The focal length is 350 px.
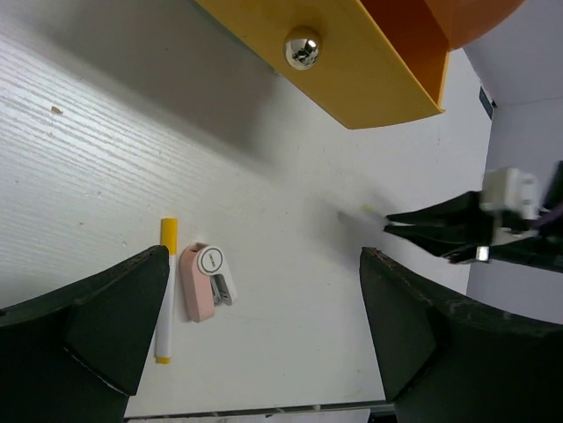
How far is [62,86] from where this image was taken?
0.238 meters

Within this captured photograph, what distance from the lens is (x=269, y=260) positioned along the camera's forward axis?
0.374 meters

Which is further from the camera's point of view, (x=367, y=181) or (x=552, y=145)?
(x=552, y=145)

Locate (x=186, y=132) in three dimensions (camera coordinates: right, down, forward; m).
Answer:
(-0.077, -0.072, 0.303)

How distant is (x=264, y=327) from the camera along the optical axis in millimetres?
373

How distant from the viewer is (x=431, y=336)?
0.263 ft

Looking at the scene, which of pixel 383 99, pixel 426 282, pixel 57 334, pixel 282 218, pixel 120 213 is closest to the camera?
pixel 57 334

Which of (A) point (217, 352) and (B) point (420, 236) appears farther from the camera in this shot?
(B) point (420, 236)

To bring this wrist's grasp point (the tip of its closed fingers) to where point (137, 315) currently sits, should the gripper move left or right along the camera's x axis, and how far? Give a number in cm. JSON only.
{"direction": "left", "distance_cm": 4.2}

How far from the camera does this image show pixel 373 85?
0.227 m

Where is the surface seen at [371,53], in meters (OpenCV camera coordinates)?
(0.056, -0.094, 0.200)

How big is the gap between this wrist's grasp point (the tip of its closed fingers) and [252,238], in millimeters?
209

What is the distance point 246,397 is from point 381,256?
30.1 centimetres

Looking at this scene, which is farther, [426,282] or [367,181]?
[367,181]

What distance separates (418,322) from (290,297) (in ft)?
1.047

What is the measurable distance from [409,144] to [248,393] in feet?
1.475

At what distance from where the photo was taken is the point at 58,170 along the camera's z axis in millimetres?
238

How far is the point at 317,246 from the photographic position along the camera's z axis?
426 millimetres

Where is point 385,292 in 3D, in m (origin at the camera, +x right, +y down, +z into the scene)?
(0.037, 0.026, 0.114)

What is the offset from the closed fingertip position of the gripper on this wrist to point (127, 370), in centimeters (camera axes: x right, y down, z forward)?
(-4.2, 3.3, -4.0)

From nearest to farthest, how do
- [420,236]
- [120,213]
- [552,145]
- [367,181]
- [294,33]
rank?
[294,33] < [120,213] < [420,236] < [367,181] < [552,145]

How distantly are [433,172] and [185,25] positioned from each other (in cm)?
51.5

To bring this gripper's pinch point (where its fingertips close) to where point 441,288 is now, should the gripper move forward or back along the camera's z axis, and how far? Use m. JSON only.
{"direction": "back", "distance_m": 0.054}

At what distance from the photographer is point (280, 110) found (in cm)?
37.6

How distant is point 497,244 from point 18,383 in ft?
1.323

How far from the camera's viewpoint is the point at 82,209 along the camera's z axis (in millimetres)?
250

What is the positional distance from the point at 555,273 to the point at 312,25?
81.8 cm
